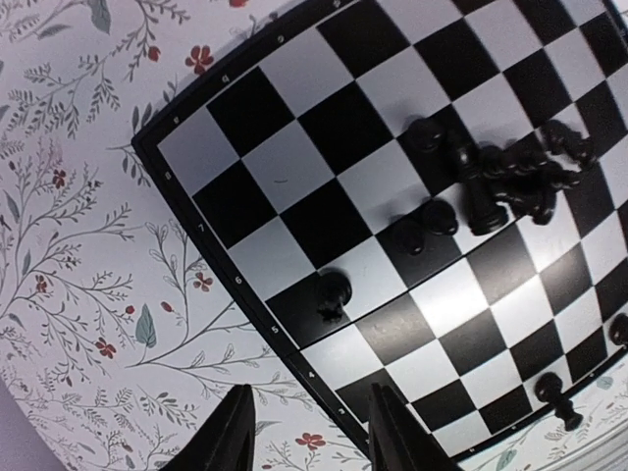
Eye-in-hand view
Prompt: Of the lone pawn at (x=333, y=290) and the spot at (x=187, y=249), which sits deeper in the scene? Answer in a sentence.
Response: The spot at (x=187, y=249) is further.

Prompt: Of the spot at (x=137, y=351) and the spot at (x=511, y=158), which sits deeper in the scene? Answer in a sentence.
Response: The spot at (x=137, y=351) is further.

Prompt: Of the spot at (x=44, y=368) and the spot at (x=360, y=28), which sits deeper in the scene? Answer in a sentence.
Response: The spot at (x=44, y=368) is further.

Prompt: Of the spot at (x=557, y=66) and the spot at (x=157, y=307), which sits deeper in the scene? Answer in a sentence.
Response: The spot at (x=157, y=307) is further.

Prompt: Now find how far the lone pawn at (x=333, y=290) is from the spot at (x=557, y=66). (Unit: cm) No need to be exact. Tell me briefly.
Response: Around 16 centimeters.

Prompt: Between the spot at (x=360, y=28) and the spot at (x=137, y=351), how far is it (cm)? No need to be exact. Tell me briefly.
Response: Roughly 24 centimeters in a straight line.

